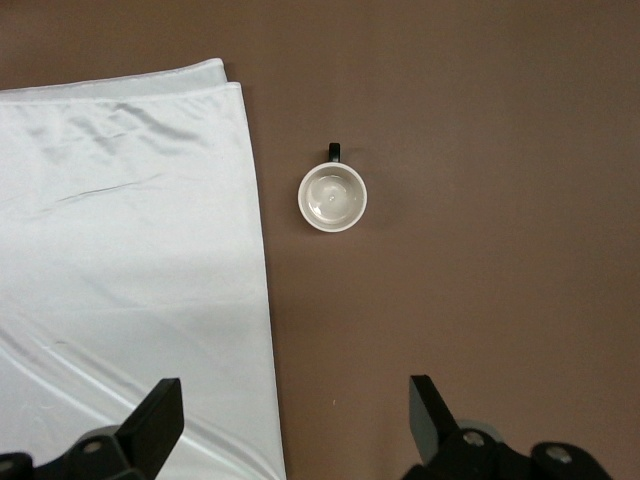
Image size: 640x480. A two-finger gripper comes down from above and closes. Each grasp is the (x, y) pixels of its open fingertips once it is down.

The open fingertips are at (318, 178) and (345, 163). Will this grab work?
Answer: No

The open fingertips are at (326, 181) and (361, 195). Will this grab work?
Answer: No

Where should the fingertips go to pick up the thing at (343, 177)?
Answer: [[338, 187], [367, 173]]

